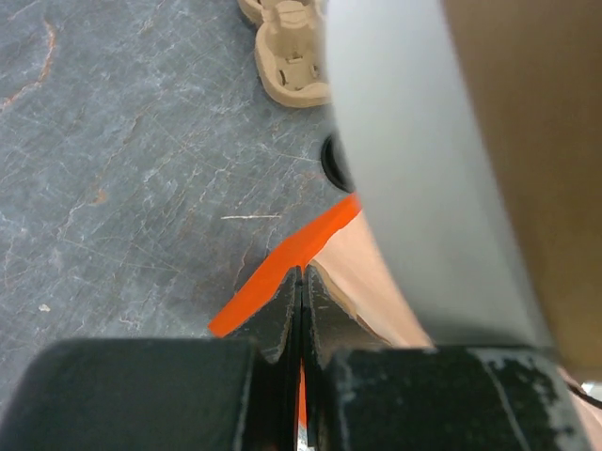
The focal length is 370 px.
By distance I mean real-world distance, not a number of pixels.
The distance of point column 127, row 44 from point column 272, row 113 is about 7.6 in.
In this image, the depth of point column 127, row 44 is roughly 17.5 in.
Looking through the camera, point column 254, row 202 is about 17.1 in away.
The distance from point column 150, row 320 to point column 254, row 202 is 6.8 in.
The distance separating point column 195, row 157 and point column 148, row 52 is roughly 5.8 in.
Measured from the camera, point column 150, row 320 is 15.4 in away.
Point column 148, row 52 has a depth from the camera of 17.6 in.
